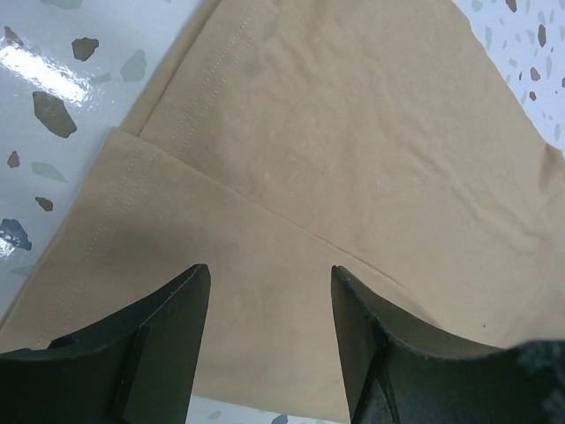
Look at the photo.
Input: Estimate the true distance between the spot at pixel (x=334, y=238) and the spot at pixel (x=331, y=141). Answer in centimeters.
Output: 6.7 centimetres
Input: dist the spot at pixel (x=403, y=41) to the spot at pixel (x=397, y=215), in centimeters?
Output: 12.8 centimetres
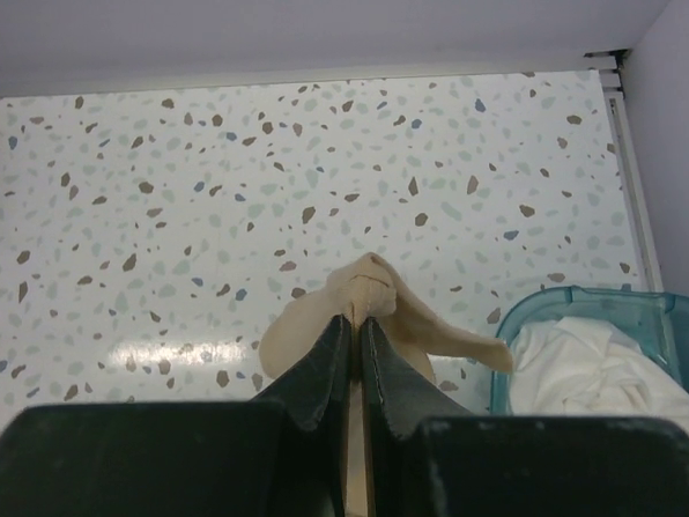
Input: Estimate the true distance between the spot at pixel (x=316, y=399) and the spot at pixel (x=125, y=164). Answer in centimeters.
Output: 62.2 centimetres
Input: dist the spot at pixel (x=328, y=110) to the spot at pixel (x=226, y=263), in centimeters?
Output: 24.5 centimetres
